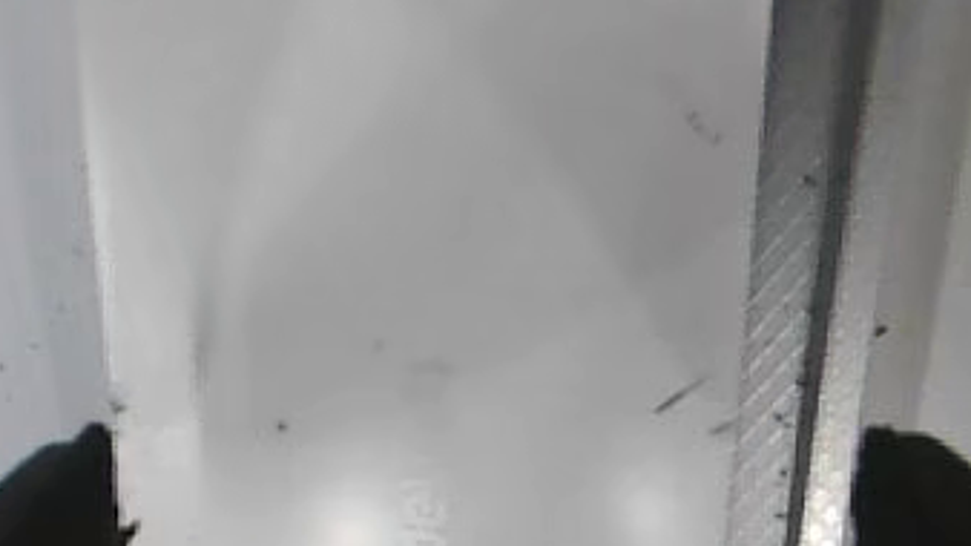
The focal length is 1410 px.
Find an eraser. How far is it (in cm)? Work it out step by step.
Pixel: (429, 377)
Endpoints: (107, 311), (739, 311)
Size in pixels = 739 − 107 = 632 px
Actual size ≈ 5.9 cm
Depth = focal length × actual size ÷ size in pixels = 1410 × 5.9 ÷ 632 = 13.2 cm
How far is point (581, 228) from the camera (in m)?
0.13
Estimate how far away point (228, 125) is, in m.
0.12
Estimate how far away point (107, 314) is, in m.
0.13
